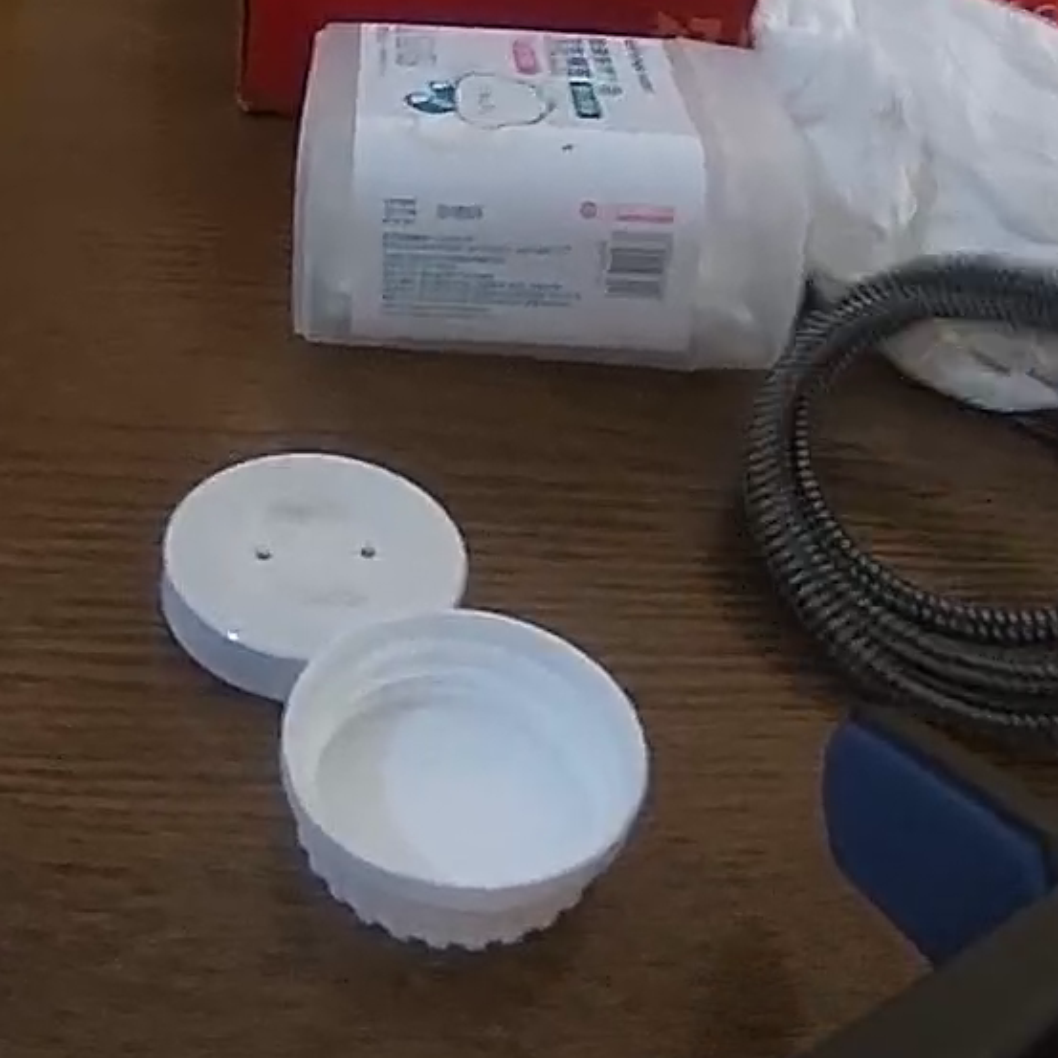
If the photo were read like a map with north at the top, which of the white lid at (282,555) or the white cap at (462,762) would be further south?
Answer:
the white cap
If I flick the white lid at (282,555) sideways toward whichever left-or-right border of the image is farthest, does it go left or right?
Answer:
right
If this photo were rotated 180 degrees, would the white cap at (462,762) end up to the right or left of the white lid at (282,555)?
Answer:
left
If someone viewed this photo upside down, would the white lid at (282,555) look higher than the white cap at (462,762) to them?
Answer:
no
